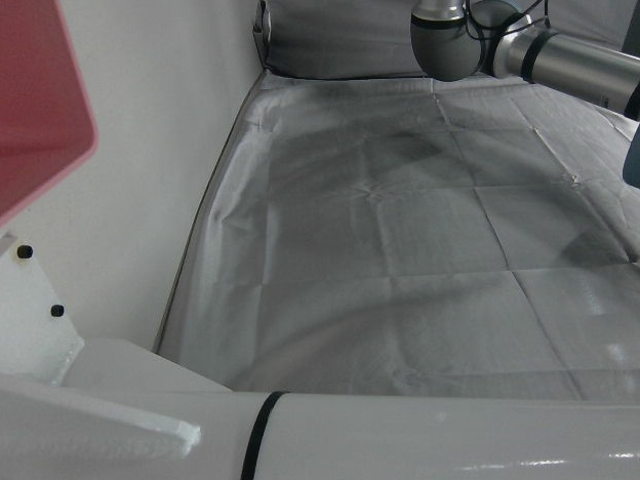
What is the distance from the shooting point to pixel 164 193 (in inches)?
24.29

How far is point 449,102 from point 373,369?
0.767m

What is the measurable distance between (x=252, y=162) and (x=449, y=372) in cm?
51.6

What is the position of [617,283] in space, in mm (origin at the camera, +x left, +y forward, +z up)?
(-413, 653, -60)

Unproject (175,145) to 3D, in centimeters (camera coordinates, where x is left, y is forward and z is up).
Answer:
(19.9, 65.5, 13.1)

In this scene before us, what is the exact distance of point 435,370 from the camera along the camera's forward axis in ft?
1.840

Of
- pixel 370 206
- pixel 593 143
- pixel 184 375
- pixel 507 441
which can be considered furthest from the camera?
pixel 593 143

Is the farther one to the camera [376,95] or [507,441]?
[376,95]

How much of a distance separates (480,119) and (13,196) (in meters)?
0.968

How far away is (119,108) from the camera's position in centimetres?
50.3

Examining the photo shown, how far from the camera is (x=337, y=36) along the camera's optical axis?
1.240 m

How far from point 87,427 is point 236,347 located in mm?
330

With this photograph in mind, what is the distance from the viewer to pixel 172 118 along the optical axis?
0.641m

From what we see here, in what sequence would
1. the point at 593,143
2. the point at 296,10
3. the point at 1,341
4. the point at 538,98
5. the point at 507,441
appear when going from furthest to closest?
the point at 296,10, the point at 538,98, the point at 593,143, the point at 1,341, the point at 507,441

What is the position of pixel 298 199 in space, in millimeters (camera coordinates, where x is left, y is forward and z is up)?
(36, 808, 69)

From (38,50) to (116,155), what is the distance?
0.247 meters

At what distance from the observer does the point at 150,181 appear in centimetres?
57.6

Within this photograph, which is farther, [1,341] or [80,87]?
[1,341]

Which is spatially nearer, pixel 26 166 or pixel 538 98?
pixel 26 166

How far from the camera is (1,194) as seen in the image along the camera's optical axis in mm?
242

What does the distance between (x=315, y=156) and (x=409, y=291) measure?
37.3 cm

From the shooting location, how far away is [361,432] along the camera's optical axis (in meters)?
0.272

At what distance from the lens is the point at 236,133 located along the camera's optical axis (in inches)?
36.34
